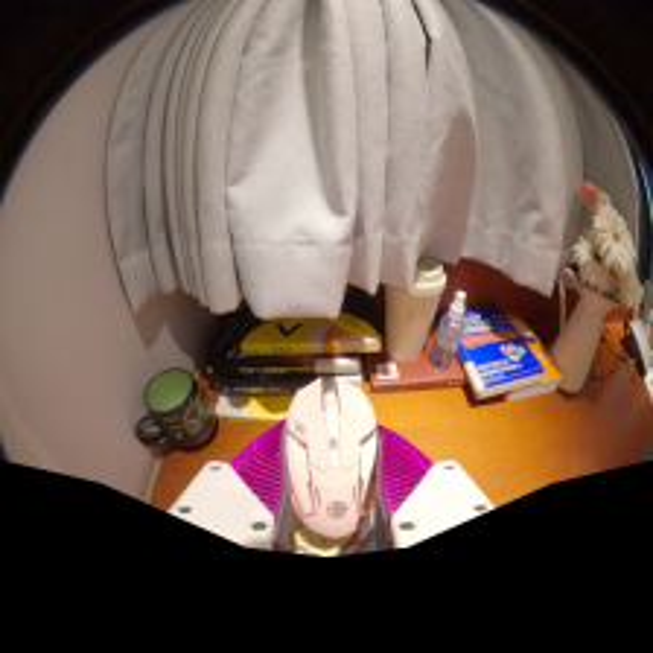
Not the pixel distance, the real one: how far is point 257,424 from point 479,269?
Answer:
48.1 centimeters
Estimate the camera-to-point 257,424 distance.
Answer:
34.5 centimeters
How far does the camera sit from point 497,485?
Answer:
22.6 centimeters
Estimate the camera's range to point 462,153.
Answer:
22.2 centimeters
